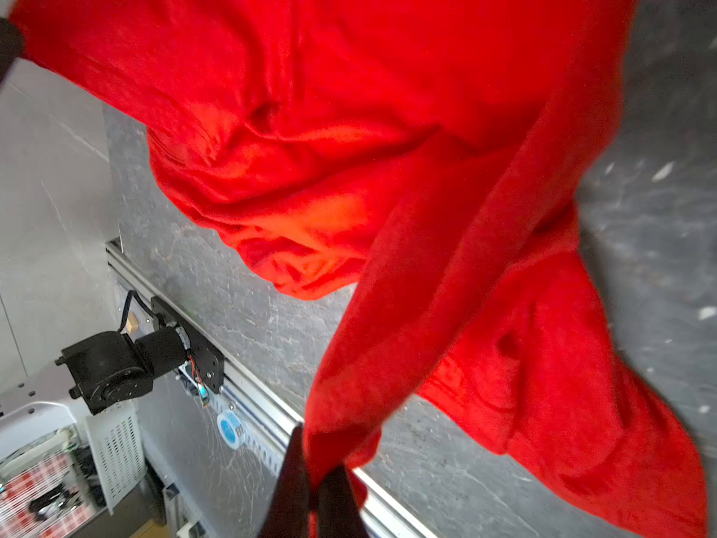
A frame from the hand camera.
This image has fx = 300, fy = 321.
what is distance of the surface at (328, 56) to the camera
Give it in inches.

Estimated at 8.1 in.

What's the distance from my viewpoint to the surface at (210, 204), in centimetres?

Somewhere near 30.7 cm.

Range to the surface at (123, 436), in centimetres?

71.3 cm from the camera.

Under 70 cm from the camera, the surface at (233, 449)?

Yep.

